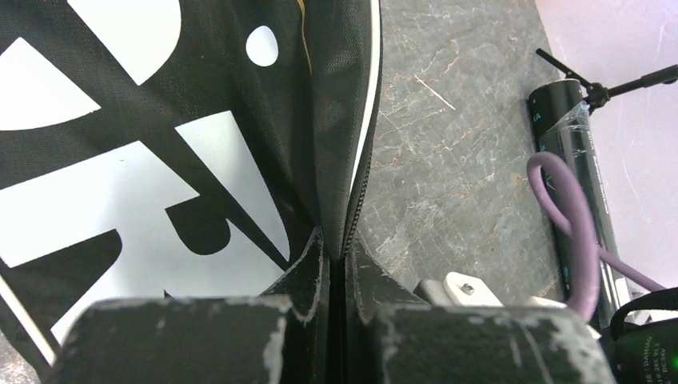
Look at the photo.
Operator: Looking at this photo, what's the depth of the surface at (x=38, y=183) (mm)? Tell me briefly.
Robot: The distance between the lens and the surface at (x=38, y=183) is 173 mm.
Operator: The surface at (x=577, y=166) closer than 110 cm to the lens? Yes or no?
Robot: Yes
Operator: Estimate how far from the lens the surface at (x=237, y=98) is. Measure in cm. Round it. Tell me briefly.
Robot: The distance between the lens and the surface at (x=237, y=98) is 22 cm.
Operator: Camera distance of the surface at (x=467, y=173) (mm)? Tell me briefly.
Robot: Looking through the camera, the surface at (x=467, y=173) is about 402 mm away.
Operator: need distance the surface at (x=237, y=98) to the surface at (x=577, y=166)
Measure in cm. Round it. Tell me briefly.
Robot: The Euclidean distance from the surface at (x=237, y=98) to the surface at (x=577, y=166) measures 45 cm.
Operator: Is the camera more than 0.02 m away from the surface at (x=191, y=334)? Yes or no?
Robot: Yes
